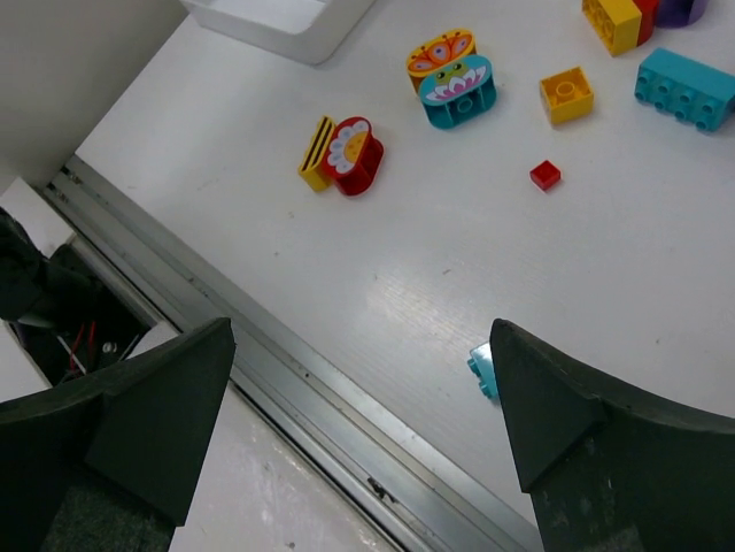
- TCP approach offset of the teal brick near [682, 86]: 21.1cm
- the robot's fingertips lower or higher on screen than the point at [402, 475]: higher
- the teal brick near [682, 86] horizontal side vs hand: right
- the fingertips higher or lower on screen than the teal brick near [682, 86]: lower
